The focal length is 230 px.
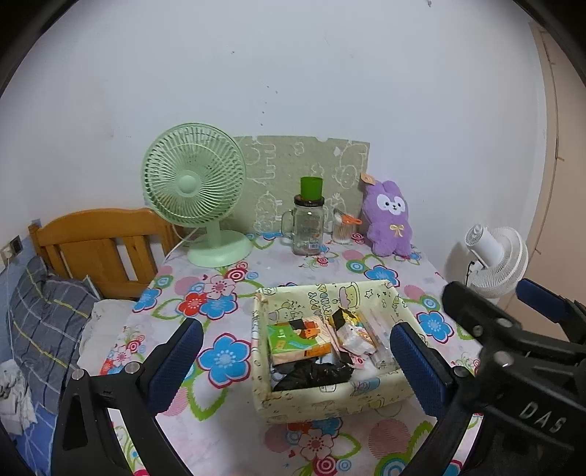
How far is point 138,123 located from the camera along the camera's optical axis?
1.498 ft

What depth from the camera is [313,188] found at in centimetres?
49.0

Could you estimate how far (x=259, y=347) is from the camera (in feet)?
0.71

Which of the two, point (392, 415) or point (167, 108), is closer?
point (392, 415)

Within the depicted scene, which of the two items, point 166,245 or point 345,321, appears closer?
point 345,321

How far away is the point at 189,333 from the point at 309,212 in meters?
0.44

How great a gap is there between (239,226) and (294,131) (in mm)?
320

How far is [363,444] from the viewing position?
0.19 meters

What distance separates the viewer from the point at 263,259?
21.29 inches

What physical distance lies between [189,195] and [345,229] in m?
0.40

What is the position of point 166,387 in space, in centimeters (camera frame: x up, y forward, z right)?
(-5.1, 6.6, -5.0)

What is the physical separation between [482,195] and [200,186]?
97.9 cm

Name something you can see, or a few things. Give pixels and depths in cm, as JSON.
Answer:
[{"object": "crumpled black plastic bag", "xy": [314, 375], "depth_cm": 23.0}, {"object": "flower-print tablecloth", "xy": [219, 286], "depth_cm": 44.8}, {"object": "small printed pouch", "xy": [353, 335], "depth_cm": 25.0}, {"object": "green-and-orange tissue pack", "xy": [296, 340], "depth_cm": 25.4}]

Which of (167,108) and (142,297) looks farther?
(167,108)

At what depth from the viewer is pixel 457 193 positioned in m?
0.65

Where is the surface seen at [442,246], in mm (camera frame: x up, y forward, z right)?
(38, 756, 584)

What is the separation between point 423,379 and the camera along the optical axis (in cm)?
6.7

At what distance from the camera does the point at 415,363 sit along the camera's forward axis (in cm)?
7.6
